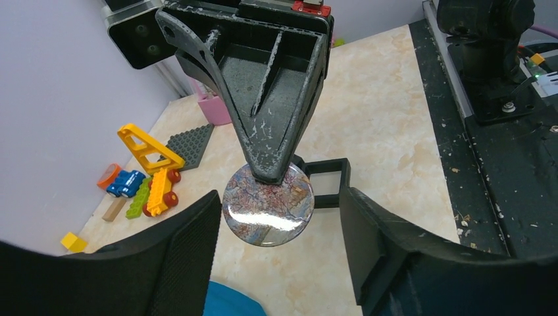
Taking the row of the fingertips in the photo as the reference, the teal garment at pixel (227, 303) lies below it.
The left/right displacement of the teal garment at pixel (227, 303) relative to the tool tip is 0.062 m left.
